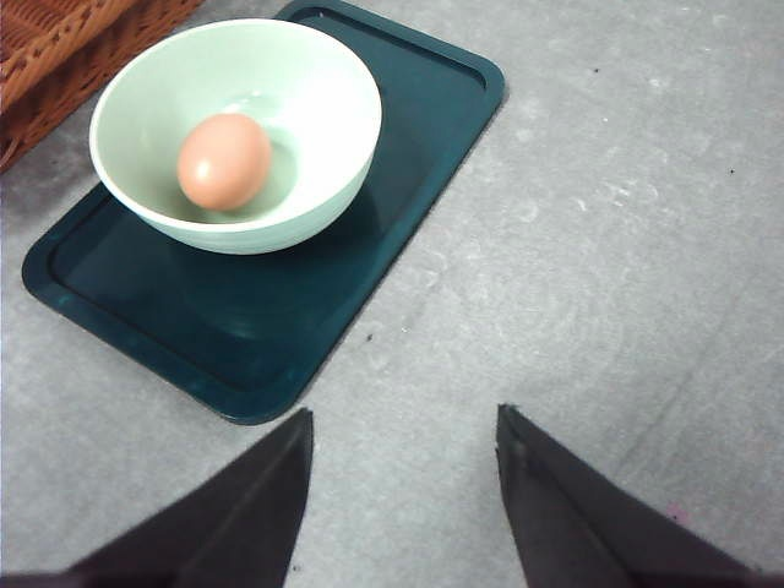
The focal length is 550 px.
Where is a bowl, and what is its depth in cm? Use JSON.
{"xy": [278, 72], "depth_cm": 30.0}
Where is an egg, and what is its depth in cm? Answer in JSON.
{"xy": [224, 158], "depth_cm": 27.1}
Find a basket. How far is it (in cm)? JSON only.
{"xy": [64, 45], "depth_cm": 28.0}
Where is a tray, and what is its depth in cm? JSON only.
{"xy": [238, 330], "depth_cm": 27.4}
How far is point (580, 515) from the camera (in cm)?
7.9
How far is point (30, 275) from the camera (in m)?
0.283
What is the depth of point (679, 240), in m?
0.307
